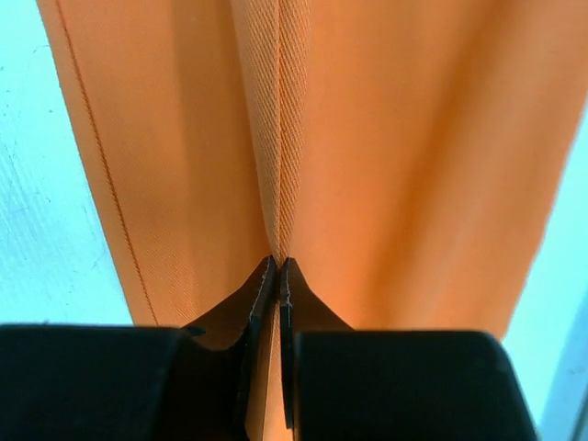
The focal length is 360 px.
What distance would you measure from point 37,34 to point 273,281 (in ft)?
0.503

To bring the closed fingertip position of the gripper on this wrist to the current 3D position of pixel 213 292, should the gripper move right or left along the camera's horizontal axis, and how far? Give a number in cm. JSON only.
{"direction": "left", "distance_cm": 4.2}

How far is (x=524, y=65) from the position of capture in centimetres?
19.3

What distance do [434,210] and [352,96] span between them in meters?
0.088

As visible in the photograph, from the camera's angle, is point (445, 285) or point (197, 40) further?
point (445, 285)

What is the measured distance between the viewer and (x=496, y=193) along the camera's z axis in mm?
222

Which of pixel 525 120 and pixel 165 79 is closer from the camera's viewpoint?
pixel 165 79

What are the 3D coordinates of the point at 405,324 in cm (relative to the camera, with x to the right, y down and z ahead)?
(7.6, 6.7, 24.4)

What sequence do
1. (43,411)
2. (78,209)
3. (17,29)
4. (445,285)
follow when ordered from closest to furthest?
(43,411) < (17,29) < (78,209) < (445,285)

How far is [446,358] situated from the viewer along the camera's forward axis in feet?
0.106

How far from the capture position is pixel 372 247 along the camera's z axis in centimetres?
22.5

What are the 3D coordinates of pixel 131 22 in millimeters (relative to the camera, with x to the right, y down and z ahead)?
(-73, -91, 159)

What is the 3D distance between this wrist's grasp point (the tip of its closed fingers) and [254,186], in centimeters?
6.1

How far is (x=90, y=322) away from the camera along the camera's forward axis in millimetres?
215

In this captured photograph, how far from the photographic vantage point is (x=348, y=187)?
0.204 metres

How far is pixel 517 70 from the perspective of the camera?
0.634 feet

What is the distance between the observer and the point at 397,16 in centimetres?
17.3

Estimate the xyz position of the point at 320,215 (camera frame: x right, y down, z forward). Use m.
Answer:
(0.015, -0.006, 0.204)

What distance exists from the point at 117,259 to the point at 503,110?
9.19 inches

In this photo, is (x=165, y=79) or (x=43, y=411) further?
(x=165, y=79)

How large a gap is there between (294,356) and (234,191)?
168 millimetres

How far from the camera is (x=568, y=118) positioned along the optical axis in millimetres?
208

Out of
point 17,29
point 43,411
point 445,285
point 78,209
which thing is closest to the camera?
point 43,411

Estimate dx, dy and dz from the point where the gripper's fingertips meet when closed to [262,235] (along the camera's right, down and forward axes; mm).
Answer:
(-12, -11, 55)

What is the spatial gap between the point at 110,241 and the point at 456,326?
0.235 m

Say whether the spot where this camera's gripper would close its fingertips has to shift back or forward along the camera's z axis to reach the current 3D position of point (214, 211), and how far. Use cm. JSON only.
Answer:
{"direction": "forward", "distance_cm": 4.8}

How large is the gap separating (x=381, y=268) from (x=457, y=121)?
99mm
